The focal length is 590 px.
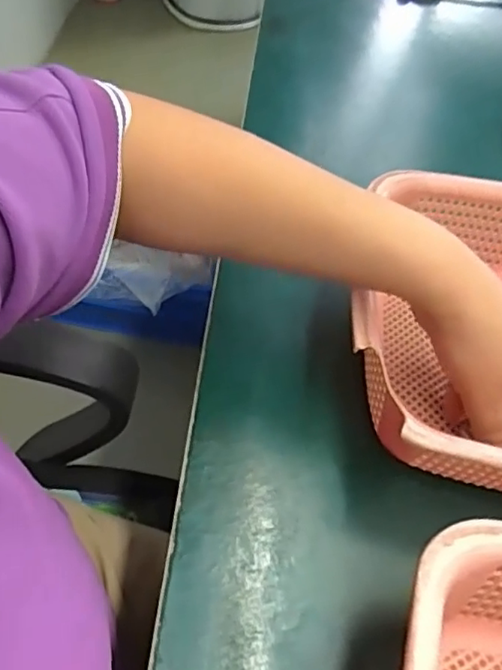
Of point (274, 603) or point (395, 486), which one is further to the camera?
point (395, 486)

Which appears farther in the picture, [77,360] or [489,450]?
[77,360]

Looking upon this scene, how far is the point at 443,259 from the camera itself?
11.54 inches

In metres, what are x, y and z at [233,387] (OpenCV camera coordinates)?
(-0.012, 0.032, 0.386)

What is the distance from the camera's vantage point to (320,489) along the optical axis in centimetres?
36.3

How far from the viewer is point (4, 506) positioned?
0.220 m

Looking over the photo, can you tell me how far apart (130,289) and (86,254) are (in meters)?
0.817

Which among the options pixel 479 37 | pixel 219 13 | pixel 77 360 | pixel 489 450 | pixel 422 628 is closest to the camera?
pixel 422 628

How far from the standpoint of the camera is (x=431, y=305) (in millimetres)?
307

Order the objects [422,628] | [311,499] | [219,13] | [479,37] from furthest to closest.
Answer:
[219,13] → [479,37] → [311,499] → [422,628]

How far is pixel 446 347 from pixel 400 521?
10.4 cm

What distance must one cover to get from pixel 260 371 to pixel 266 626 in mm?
148

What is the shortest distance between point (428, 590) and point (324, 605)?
0.252 ft

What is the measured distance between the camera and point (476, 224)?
1.442 ft

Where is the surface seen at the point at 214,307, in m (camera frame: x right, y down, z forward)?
(-0.026, -0.020, 0.402)

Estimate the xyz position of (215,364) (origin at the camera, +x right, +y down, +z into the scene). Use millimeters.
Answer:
(-24, 17, 386)

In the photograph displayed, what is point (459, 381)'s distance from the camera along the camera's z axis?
1.094 ft

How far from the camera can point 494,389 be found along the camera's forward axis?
0.324m

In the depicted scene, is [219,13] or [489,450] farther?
[219,13]

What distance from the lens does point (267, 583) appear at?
32.3 centimetres

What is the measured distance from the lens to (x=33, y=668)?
0.726 feet

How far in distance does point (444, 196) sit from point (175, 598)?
12.11 inches

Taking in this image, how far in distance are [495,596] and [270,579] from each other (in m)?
0.105
